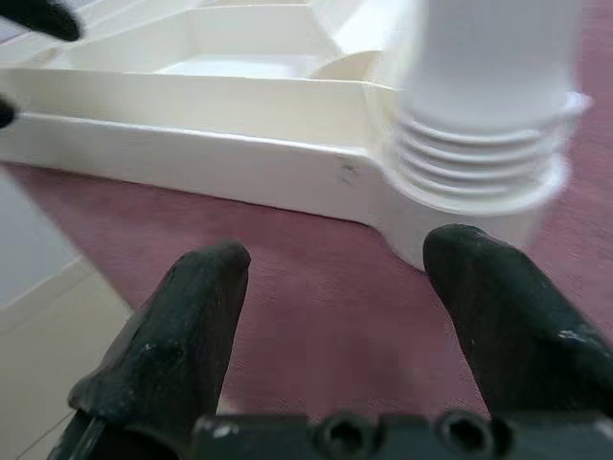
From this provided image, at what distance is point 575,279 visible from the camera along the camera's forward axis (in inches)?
5.46

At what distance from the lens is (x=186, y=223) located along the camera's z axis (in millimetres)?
204

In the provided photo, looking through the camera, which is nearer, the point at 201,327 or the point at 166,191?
the point at 201,327

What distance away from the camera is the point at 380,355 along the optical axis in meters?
0.14

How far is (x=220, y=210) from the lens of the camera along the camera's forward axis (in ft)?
0.67

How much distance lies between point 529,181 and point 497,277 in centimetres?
6.1

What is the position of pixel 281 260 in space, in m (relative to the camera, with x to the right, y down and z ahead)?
(-0.012, 0.016, 0.173)

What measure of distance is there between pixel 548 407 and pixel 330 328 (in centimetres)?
9.1

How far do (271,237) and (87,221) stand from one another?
11.4 cm

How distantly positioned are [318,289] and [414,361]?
4.6 cm

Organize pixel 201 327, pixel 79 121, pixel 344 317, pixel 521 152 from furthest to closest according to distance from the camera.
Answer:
1. pixel 79 121
2. pixel 344 317
3. pixel 521 152
4. pixel 201 327

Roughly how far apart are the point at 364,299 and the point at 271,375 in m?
0.05

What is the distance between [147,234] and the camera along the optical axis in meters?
0.20

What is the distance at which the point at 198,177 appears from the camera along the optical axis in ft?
0.66

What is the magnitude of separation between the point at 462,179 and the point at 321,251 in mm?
75

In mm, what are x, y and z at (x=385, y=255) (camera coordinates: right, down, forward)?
(34, 13, 168)

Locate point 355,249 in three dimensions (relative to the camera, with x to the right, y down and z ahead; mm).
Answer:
(21, 11, 172)

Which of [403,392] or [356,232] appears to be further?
[356,232]

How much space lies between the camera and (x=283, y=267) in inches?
6.69

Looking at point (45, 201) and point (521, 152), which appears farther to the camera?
point (45, 201)

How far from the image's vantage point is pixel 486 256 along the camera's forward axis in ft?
0.26

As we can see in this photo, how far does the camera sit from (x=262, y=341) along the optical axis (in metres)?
0.15

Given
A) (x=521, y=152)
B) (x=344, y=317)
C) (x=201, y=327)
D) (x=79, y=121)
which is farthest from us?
(x=79, y=121)
